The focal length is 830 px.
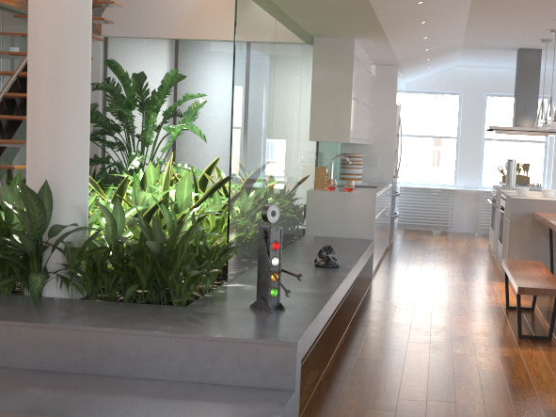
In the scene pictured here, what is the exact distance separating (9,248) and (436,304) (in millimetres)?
3469

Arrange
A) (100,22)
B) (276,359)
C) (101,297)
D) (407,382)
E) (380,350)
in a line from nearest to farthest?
(276,359) < (407,382) < (101,297) < (380,350) < (100,22)

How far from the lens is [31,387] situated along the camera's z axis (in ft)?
12.1

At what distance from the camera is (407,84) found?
42.0 feet

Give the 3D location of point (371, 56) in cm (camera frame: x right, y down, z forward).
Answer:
(106, -171, 943)

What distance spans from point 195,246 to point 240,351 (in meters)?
1.35

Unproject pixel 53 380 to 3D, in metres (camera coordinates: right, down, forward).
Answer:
(-1.00, 0.77, 3.80)

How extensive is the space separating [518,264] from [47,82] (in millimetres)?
3838

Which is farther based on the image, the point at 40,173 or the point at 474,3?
the point at 474,3

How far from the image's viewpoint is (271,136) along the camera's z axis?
6.31m

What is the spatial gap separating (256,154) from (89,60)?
1.52 meters

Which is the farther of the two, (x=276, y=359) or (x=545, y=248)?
(x=545, y=248)

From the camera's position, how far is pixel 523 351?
205 inches

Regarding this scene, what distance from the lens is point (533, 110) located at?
9.91 metres

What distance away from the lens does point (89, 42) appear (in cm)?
466

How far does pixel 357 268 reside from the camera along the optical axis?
21.0ft

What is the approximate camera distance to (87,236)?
4612 millimetres

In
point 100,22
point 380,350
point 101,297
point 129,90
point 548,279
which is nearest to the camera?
point 101,297

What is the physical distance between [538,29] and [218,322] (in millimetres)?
5702

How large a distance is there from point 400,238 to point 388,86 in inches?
91.8

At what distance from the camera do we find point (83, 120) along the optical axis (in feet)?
15.2

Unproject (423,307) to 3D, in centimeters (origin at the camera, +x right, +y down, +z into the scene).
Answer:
(116, 79, 658)

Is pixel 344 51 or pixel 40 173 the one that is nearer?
pixel 40 173
